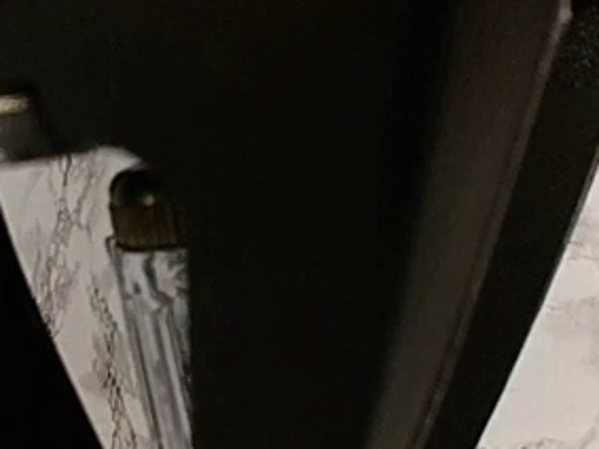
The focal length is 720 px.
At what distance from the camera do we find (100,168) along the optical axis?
470 mm

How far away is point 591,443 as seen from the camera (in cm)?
28.4

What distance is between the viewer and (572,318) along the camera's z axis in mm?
310

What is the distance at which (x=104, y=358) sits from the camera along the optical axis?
0.409m

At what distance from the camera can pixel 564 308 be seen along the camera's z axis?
0.313 metres

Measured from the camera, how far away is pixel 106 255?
1.441ft

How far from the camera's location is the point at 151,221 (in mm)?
70

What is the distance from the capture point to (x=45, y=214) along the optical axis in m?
0.478

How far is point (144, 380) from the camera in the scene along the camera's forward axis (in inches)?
15.39
